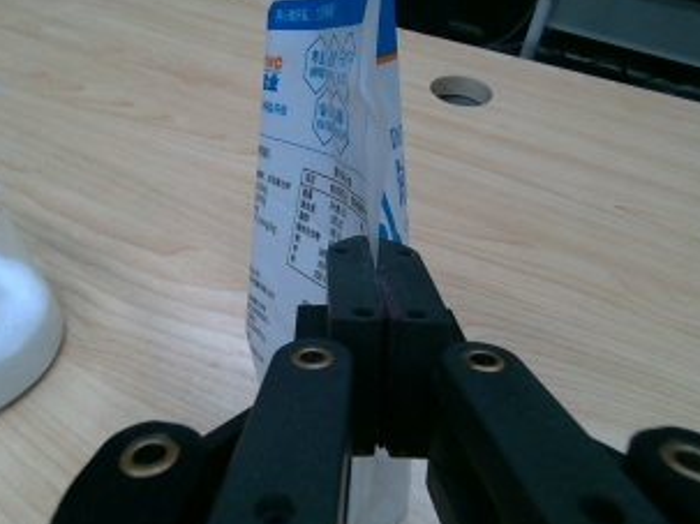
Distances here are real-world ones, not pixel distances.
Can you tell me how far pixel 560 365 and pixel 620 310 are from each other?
52mm

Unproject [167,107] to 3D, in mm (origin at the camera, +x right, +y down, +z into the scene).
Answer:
(-135, -114, 365)

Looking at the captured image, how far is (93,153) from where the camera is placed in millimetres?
323

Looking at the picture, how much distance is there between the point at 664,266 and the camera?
28.3 cm

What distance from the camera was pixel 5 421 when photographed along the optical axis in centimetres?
19.9

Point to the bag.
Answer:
(329, 160)

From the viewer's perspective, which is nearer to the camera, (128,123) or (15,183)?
(15,183)

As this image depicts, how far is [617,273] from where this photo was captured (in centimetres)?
27.7

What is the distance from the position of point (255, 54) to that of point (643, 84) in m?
1.379

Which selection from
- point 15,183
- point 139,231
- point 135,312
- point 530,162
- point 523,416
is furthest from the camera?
point 530,162

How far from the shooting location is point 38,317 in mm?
203

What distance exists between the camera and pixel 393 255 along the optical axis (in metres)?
0.109

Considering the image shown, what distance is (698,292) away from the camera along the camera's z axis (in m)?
0.272

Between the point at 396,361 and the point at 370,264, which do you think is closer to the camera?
the point at 396,361

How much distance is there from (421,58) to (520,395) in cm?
42.1

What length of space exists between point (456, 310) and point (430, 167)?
0.118 m

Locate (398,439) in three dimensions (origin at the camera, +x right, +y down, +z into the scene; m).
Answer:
(0.008, 0.029, 0.083)

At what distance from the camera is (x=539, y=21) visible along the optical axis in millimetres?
1455
